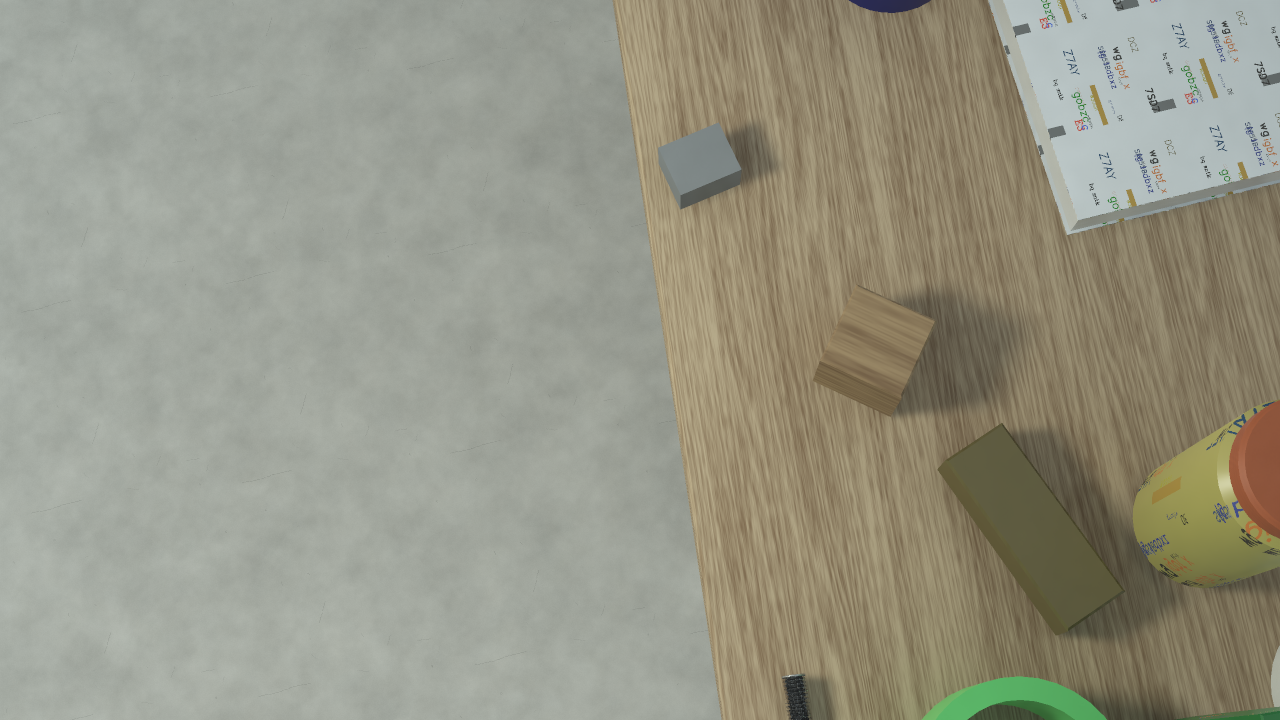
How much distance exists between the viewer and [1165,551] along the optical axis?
74.9 centimetres

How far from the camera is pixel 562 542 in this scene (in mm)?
1682

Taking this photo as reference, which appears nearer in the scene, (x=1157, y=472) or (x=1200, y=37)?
(x=1157, y=472)

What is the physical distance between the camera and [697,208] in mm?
833

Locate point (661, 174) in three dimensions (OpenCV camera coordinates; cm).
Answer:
(1.1, -9.8, 83.8)

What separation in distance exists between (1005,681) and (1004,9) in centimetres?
35.3

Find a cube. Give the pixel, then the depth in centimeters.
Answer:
(874, 350), 76.8 centimeters

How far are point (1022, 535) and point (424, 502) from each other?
3.356 ft

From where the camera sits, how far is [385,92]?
71.47 inches

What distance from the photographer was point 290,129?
1806 millimetres

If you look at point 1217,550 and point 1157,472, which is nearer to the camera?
point 1217,550

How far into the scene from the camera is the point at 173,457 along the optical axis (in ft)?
5.62

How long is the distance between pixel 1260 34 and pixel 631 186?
101.1 cm

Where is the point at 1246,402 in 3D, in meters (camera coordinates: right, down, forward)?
(0.305, 0.021, 0.802)

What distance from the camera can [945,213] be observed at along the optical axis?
83.0 centimetres

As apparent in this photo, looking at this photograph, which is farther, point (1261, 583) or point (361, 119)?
point (361, 119)

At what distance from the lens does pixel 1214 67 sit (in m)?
0.82

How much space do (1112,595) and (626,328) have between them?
40.36 inches
